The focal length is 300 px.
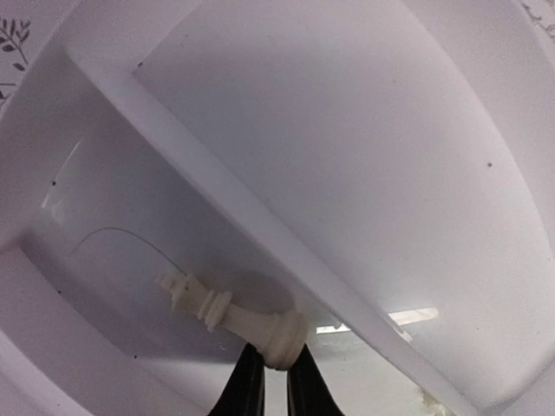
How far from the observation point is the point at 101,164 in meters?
0.080

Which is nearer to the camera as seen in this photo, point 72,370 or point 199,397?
point 72,370

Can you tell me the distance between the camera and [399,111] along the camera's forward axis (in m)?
0.079

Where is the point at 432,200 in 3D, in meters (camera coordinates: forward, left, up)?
(0.084, -0.049, 0.001)

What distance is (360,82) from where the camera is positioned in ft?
0.253

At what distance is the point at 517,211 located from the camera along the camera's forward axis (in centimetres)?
8.6

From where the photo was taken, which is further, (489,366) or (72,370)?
(489,366)

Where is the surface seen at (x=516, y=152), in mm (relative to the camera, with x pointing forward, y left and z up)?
(83, -89, 19)

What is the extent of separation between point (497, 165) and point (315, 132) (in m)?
0.067

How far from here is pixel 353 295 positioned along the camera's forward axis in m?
0.090

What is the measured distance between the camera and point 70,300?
88 millimetres

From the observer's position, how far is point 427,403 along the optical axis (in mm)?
102

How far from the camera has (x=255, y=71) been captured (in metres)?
0.076

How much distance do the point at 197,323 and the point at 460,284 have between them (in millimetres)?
93

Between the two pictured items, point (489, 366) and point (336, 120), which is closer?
point (336, 120)

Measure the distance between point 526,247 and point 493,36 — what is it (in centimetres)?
8.3

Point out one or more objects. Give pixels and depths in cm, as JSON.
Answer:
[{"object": "white tray", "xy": [347, 156], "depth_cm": 8.1}]

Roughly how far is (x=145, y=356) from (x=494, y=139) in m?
0.148
